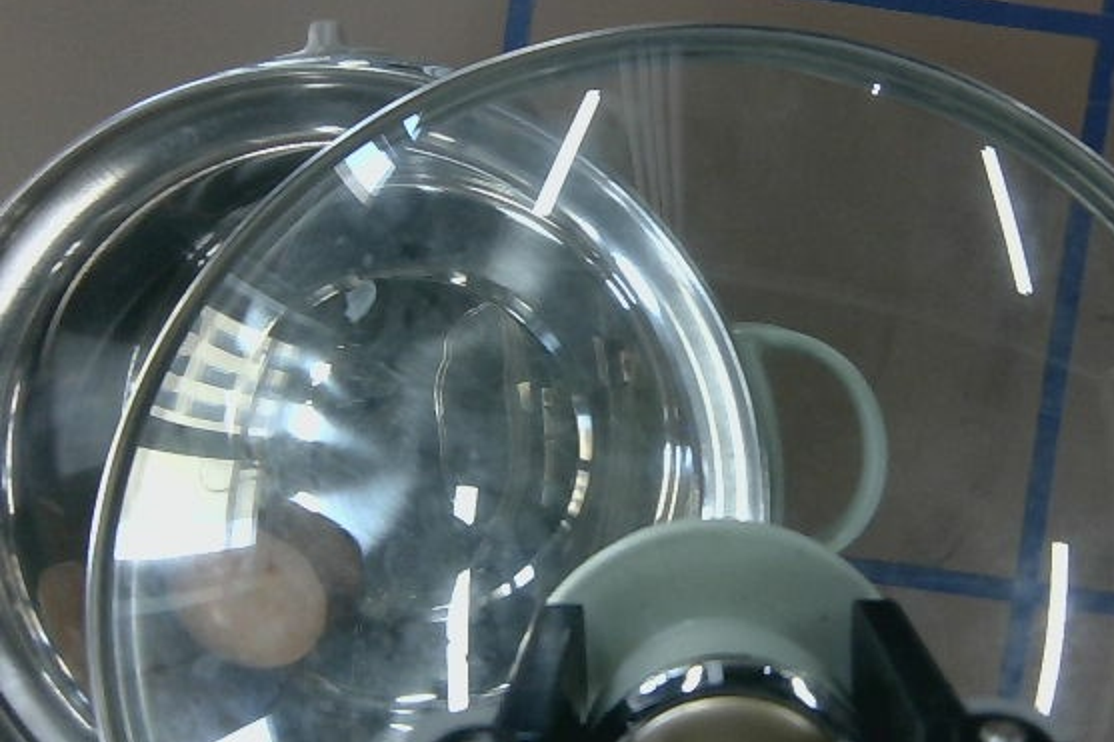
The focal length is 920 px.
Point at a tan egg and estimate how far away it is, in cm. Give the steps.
Pixel: (251, 603)
Opposite edges: (191, 632), (318, 579)
Apparent span = √((318 − 191)² + (632 − 579)²) = 138 px
Physical span ≈ 3.0 cm
Depth = focal length × physical span ÷ apparent span = 920 × 3.0 ÷ 138 = 20.0 cm
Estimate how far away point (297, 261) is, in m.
0.205
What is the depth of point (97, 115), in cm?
38.0
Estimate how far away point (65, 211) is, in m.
0.262
